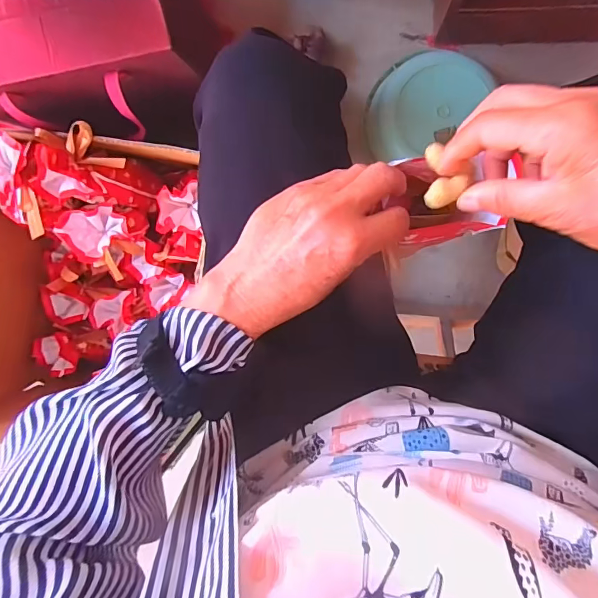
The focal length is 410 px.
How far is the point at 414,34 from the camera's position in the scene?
25.79 inches

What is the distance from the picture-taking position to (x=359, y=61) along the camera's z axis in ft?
2.310

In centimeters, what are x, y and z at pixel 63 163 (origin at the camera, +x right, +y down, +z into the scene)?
(-27.3, -16.3, 48.4)

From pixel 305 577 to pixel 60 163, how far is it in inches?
19.04

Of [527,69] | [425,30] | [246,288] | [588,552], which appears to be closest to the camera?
[588,552]

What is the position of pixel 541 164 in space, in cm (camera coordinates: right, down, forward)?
(12.1, -6.8, 18.9)

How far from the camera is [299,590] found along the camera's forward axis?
0.204 meters

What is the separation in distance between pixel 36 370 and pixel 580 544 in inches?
28.34

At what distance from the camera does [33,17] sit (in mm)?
384

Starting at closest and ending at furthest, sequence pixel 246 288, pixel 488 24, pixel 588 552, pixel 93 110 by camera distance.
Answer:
pixel 588 552 < pixel 246 288 < pixel 93 110 < pixel 488 24

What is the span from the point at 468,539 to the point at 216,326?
0.171m

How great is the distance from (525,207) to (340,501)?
18.1 cm

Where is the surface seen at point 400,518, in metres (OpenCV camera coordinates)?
(0.051, 0.105, 0.214)

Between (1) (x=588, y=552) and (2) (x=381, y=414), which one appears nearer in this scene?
(1) (x=588, y=552)

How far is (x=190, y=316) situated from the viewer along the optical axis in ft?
0.875

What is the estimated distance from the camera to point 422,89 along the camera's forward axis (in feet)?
1.942

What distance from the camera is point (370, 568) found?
21.2 cm

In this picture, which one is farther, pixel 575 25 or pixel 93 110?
pixel 575 25

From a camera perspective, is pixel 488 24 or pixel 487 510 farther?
pixel 488 24

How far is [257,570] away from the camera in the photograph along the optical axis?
0.222 m

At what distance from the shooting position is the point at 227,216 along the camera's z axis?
308 mm

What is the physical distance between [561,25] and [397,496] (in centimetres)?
72.7

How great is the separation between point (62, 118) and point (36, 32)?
9.4 centimetres
